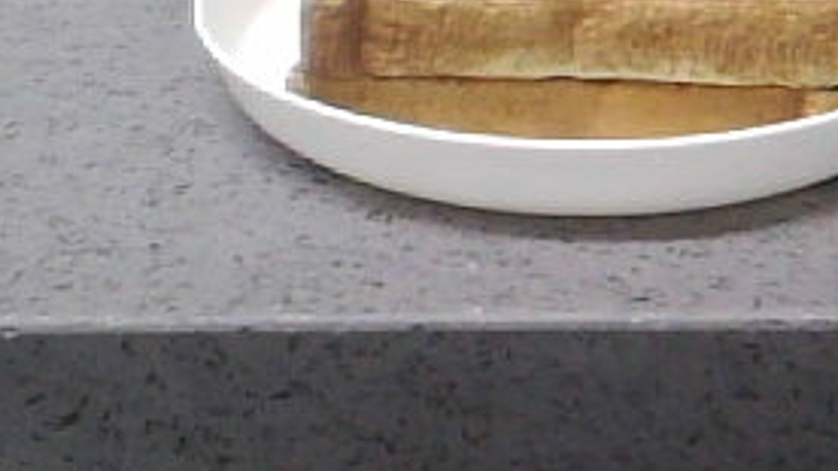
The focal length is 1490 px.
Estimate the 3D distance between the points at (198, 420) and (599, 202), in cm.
8.2
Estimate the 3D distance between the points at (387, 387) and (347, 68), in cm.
6.8
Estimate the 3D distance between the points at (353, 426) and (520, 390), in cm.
3.1
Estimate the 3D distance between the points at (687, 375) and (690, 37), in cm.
6.7
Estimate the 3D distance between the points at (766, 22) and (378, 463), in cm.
11.0
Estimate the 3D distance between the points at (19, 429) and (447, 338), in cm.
7.9
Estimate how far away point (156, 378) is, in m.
0.26
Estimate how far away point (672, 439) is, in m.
0.27
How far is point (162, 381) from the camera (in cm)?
26.2
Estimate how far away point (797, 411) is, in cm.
26.6
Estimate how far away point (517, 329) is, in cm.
26.1
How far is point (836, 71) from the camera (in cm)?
29.1
